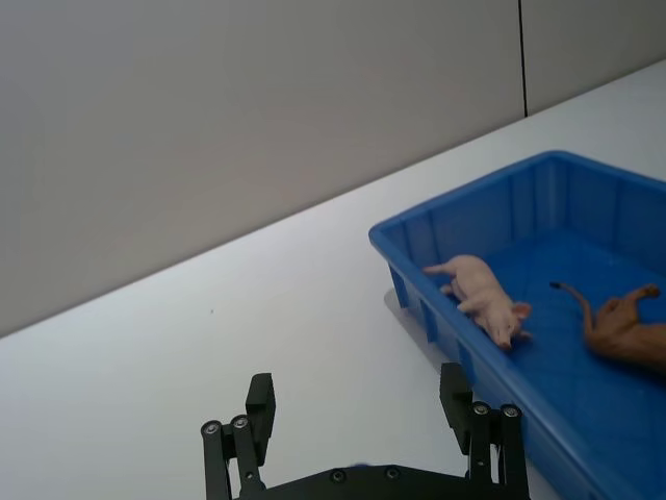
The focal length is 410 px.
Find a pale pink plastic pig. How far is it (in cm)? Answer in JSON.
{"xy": [475, 285], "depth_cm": 27.8}
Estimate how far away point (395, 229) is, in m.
0.30
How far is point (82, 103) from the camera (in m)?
0.41
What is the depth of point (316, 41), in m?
0.47
